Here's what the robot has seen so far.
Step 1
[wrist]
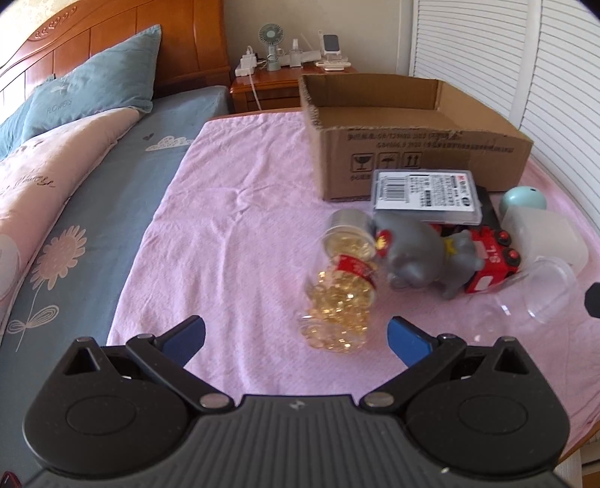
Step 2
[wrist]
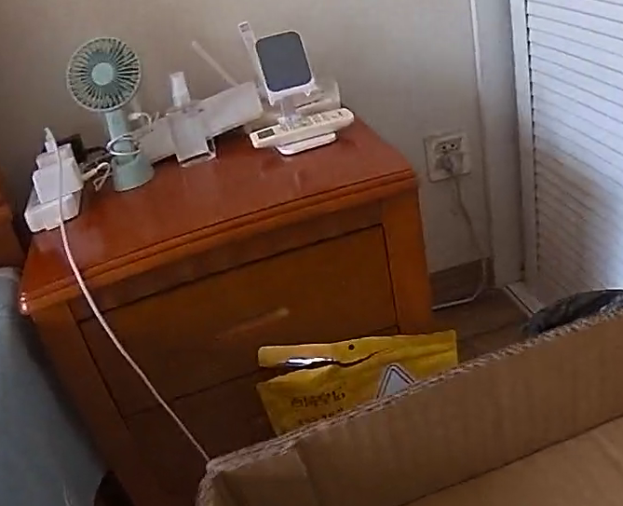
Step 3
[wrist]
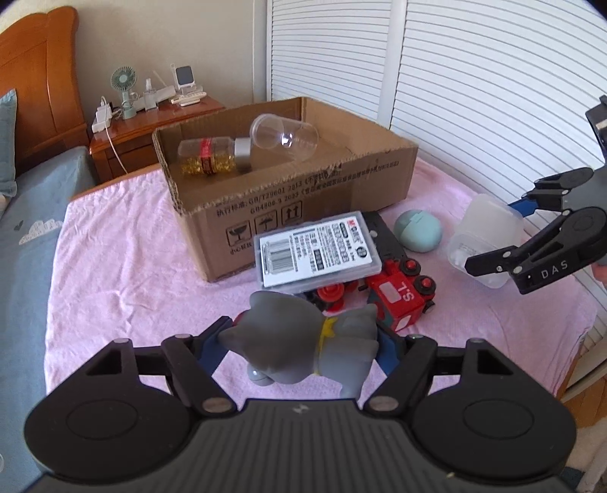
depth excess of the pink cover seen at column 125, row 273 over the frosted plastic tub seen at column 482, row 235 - 3.5 cm
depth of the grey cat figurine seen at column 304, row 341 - 11.7 cm
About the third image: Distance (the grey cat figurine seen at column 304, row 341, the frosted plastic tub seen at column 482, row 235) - 18.0 cm
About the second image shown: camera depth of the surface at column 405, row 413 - 25.9 cm
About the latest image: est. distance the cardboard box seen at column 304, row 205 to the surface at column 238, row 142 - 14.2 cm
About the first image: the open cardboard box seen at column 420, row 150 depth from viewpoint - 21.8 cm
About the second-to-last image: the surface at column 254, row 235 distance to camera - 76.3 cm
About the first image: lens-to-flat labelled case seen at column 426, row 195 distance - 19.3 cm
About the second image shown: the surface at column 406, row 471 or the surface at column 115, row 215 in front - the surface at column 406, row 471
